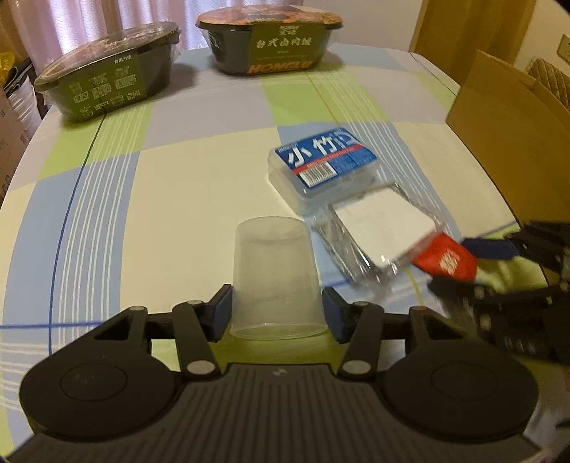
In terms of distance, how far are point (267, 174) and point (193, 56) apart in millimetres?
319

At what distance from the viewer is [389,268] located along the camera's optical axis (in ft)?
0.525

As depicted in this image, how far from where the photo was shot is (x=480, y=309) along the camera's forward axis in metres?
0.129

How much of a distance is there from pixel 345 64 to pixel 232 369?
1.535 feet

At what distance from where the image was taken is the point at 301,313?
13.4cm

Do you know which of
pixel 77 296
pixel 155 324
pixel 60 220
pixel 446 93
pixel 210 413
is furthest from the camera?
pixel 446 93

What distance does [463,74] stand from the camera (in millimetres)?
561

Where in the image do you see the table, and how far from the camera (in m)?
(178,171), 0.232 m

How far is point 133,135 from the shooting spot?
0.848 feet

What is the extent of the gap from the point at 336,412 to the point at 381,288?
152 mm

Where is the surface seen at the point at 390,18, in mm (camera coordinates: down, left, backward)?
(-567, -287, -501)

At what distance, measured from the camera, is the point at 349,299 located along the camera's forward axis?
0.180 meters

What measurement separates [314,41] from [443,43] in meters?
0.459

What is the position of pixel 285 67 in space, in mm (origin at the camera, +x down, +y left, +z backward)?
(-234, -4, -333)

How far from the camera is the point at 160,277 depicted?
18.0 cm

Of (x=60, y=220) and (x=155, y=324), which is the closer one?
(x=155, y=324)

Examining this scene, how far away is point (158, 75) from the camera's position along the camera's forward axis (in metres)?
0.281

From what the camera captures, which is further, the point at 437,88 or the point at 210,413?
the point at 437,88
